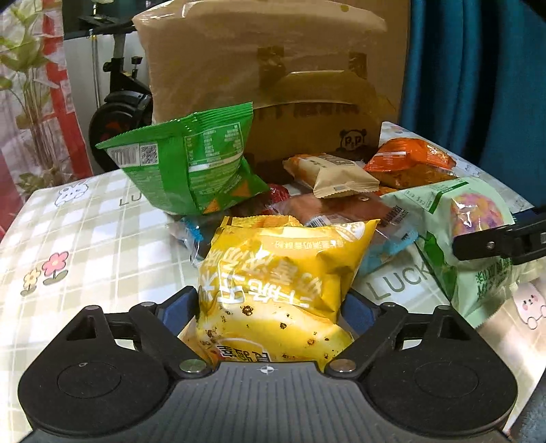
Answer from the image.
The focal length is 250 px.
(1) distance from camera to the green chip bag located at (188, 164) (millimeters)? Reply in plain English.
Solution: From where the picture was taken, the green chip bag located at (188, 164) is about 186 mm away.
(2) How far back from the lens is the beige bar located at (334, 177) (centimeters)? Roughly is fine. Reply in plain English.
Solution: The beige bar located at (334, 177) appears at a camera distance of 21 cm.
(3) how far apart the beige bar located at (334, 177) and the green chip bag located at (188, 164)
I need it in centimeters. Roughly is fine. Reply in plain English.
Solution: The Euclidean distance from the beige bar located at (334, 177) to the green chip bag located at (188, 164) measures 12 cm.
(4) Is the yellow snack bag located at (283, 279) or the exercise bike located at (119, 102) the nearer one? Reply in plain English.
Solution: Comparing how far the yellow snack bag located at (283, 279) and the exercise bike located at (119, 102) are from the camera, the nearer is the yellow snack bag.
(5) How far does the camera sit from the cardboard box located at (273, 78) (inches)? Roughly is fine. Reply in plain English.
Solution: The z-distance from the camera to the cardboard box located at (273, 78) is 10 in.
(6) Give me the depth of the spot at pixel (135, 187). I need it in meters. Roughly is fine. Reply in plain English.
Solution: The spot at pixel (135, 187) has a depth from the camera of 0.34 m.
